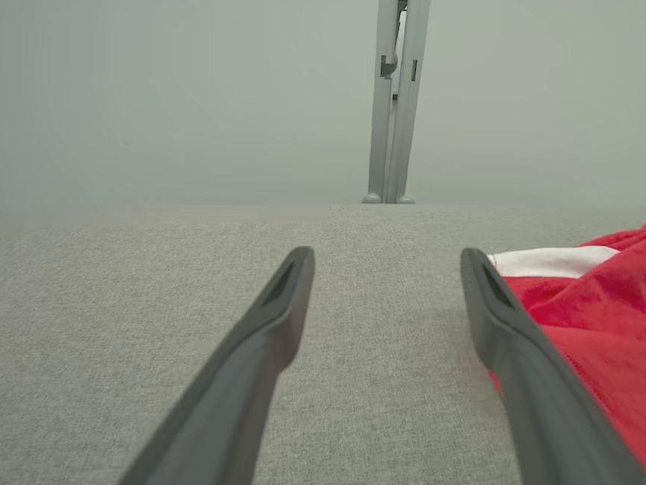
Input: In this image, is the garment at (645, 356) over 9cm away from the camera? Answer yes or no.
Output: Yes
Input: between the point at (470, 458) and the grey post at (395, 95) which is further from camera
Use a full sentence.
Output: Given the point at (470, 458) and the grey post at (395, 95), the farther one from the lens is the grey post at (395, 95).
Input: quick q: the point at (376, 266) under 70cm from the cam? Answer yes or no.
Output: Yes
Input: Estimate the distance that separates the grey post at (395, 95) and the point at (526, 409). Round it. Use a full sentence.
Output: In the real scene, the grey post at (395, 95) and the point at (526, 409) are separated by 67cm, point to point.
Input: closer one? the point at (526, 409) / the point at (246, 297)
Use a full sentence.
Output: In this photo, of the point at (526, 409) and the point at (246, 297), the one closer to the camera is the point at (526, 409).
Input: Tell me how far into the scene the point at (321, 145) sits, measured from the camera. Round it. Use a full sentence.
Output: From the lens, the point at (321, 145) is about 70cm away.
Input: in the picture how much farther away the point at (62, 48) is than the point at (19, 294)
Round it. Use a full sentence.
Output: Subtracting the depth of the point at (19, 294) from that of the point at (62, 48) gives 31cm.
